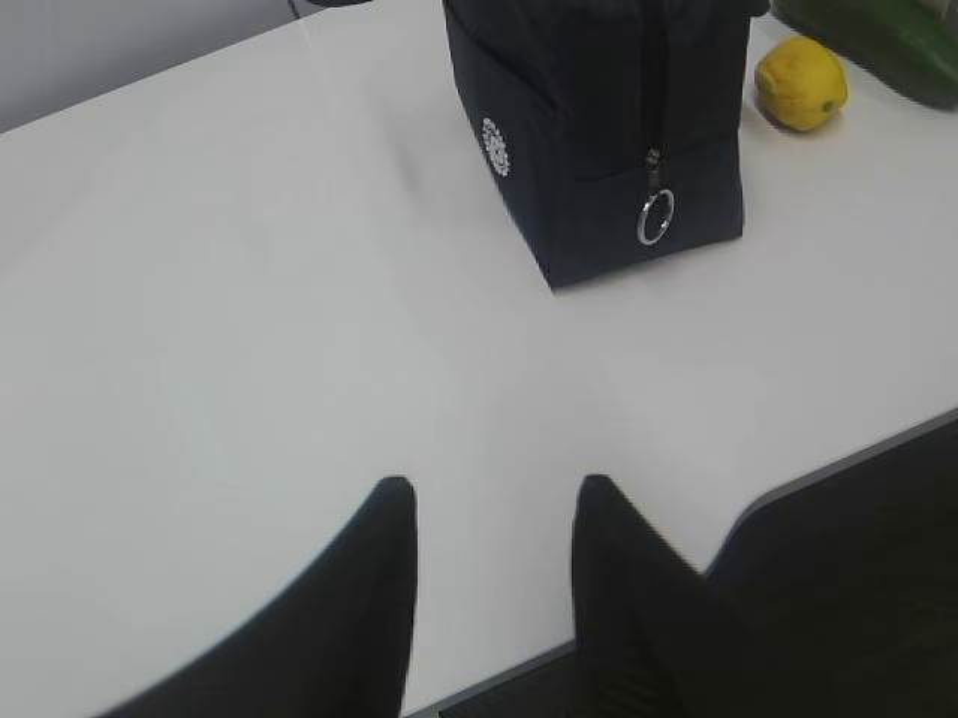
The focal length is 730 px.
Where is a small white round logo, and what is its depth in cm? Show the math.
Pixel: (494, 141)
Opposite edges: (489, 119), (503, 177)
Span in pixels = sqrt((503 - 489)^2 + (177 - 119)^2) = 60 px
Real span ≈ 2.9 cm
Distance = focal length * real span / span in pixels = 730 * 2.9 / 60 = 35.3 cm
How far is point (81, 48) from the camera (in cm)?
59.5
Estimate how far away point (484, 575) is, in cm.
28.8
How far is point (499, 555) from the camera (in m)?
0.291
